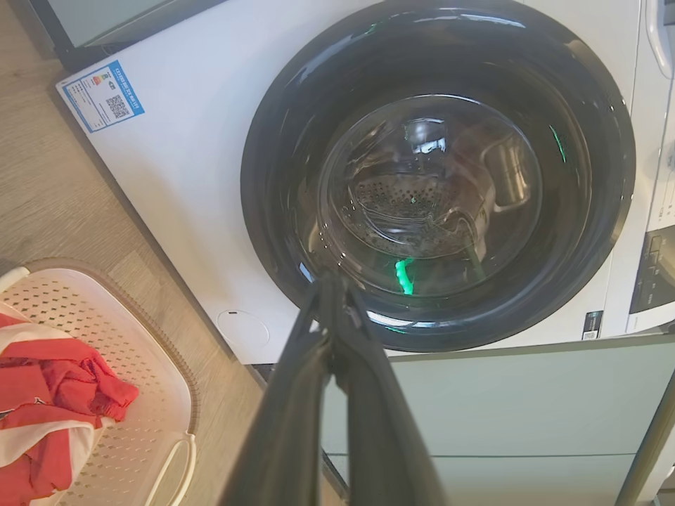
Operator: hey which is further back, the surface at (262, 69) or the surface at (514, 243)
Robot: The surface at (514, 243)
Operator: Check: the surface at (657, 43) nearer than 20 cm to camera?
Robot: No
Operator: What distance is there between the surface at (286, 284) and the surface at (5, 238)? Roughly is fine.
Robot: 36 cm
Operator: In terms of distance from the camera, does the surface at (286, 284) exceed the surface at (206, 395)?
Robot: No
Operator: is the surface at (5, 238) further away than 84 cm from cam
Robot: No
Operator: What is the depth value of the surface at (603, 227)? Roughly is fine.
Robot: 40 cm
